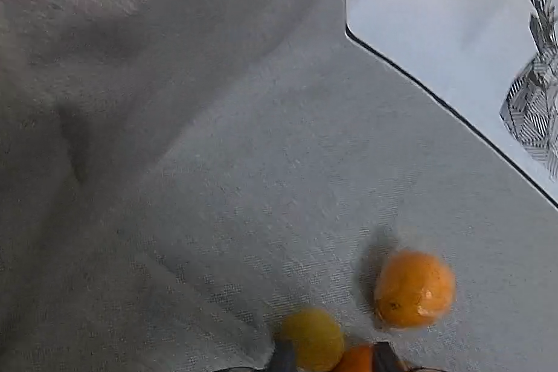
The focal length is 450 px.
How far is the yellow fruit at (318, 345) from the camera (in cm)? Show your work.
Real span ≈ 2.9 cm
Opposite edges: (294, 312), (334, 367)
Apparent span = sqrt((334 - 294)^2 + (367 - 312)^2) = 68 px
Depth = focal length * real span / apparent span = 450 * 2.9 / 68 = 19.2 cm
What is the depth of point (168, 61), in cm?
15.5
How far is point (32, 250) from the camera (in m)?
0.137
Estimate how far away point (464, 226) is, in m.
0.276
